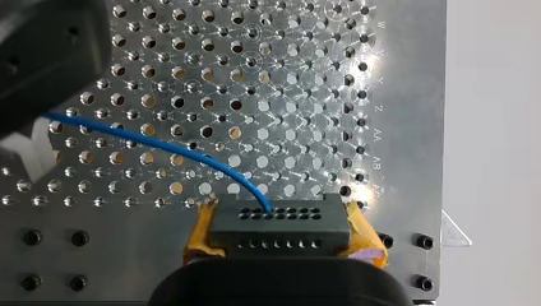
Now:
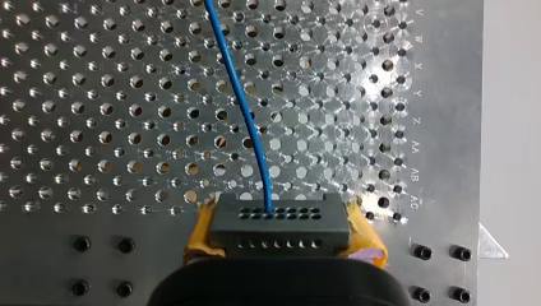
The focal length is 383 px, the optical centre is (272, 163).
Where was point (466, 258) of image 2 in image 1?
[428, 246]
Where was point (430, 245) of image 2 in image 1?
[392, 233]
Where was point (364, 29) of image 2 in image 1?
[325, 14]
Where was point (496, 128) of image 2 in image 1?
[460, 115]
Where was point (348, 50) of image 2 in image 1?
[310, 35]
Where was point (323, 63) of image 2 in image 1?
[283, 48]
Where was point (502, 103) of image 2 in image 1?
[465, 90]
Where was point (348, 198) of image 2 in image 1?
[310, 187]
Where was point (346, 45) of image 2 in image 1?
[307, 30]
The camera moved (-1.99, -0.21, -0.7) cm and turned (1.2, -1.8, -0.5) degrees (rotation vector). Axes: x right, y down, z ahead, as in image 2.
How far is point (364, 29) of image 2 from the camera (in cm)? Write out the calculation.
In image 1: (325, 14)
Lens distortion: small
With the camera's turn undone = (325, 14) rotated by (-1.2, 1.8, 0.5) degrees = (338, 23)
Shift in x = 338 − 364 = -26 px
Pixels from centre = 338 − 272 = 66 px
Depth = (focal length × move right − pixels from centre × move ahead) ÷ shift = (383 × (-1.99) − 66 × (-0.7)) ÷ (-26) = (-762.17 − (-46.2)) ÷ (-26) = -715.97 ÷ (-26) = 27.5 cm
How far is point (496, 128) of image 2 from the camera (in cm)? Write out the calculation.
In image 1: (460, 115)
Lens distortion: small
With the camera's turn undone = (460, 115) rotated by (-1.2, 1.8, 0.5) degrees = (475, 124)
Shift in x = 475 − 496 = -21 px
Pixels from centre = 475 − 272 = 203 px
Depth = (focal length × move right − pixels from centre × move ahead) ÷ shift = (383 × (-1.99) − 203 × (-0.7)) ÷ (-21) = (-762.17 − (-142.1)) ÷ (-21) = -620.07 ÷ (-21) = 29.5 cm
